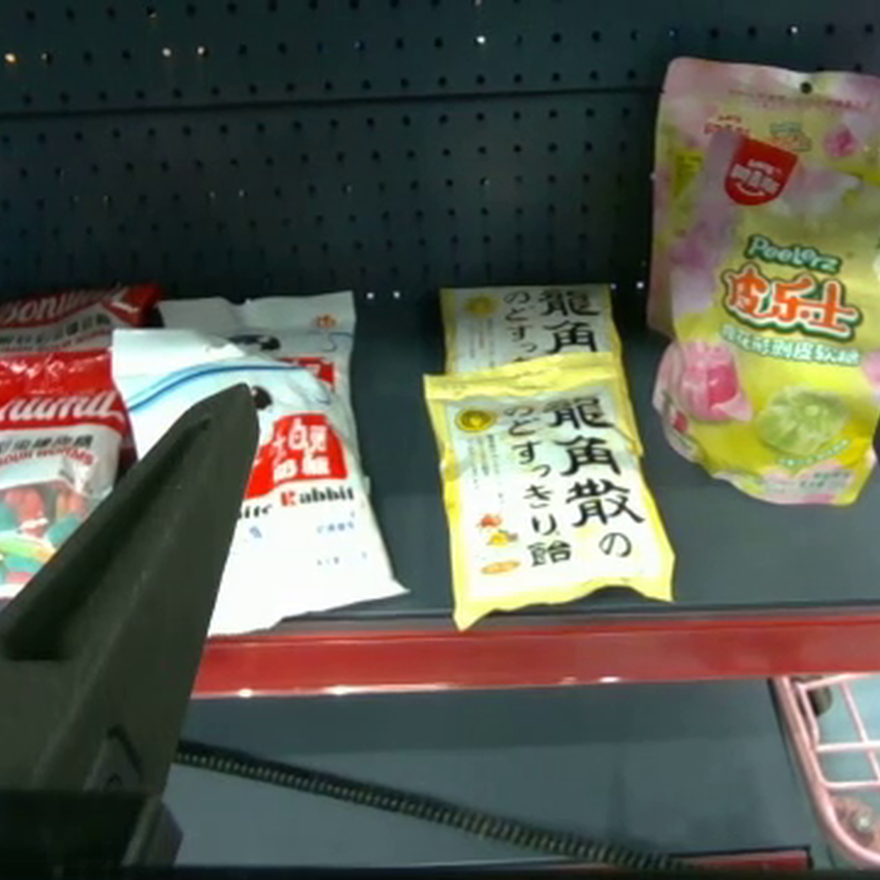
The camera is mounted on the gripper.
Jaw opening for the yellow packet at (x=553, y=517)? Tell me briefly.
For the yellow packet at (x=553, y=517), the width is 11.4 cm.
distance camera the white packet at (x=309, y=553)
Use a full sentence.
The distance between the lens and the white packet at (x=309, y=553) is 42.0 cm.
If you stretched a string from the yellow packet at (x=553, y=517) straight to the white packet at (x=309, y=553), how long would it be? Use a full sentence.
The yellow packet at (x=553, y=517) and the white packet at (x=309, y=553) sit about 13.4 cm from each other.
